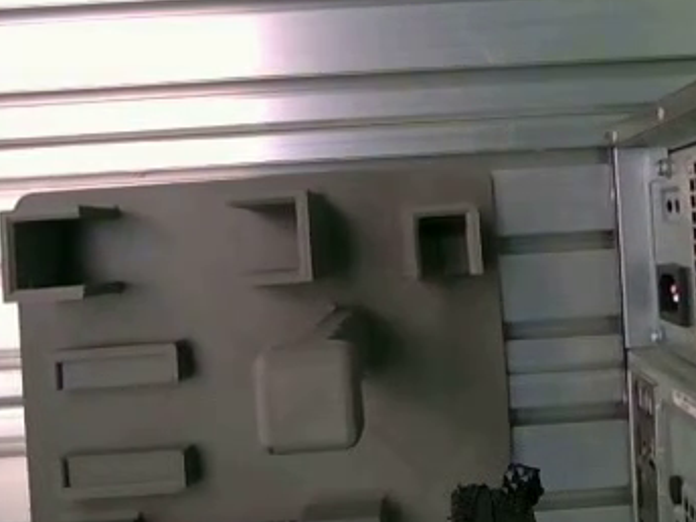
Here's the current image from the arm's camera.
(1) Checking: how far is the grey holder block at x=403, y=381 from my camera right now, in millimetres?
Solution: ~368 mm
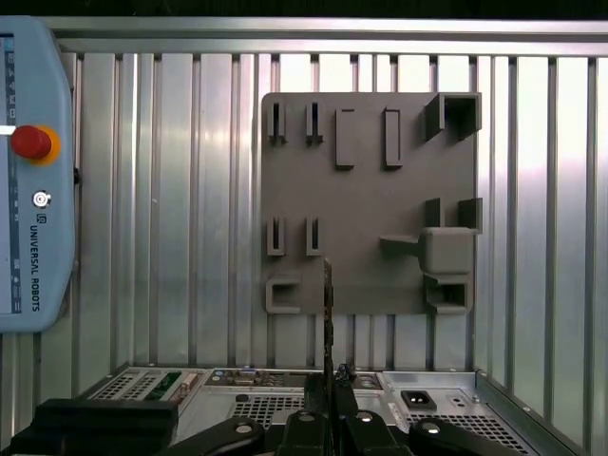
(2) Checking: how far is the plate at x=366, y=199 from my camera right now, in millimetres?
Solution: ~367 mm
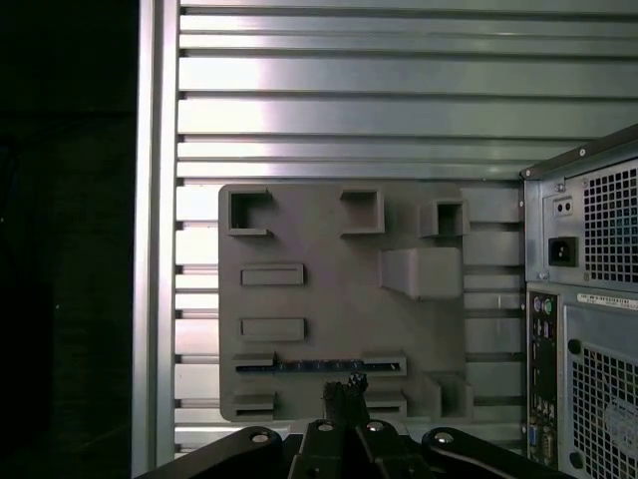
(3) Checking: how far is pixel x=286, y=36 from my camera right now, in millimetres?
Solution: ~364 mm
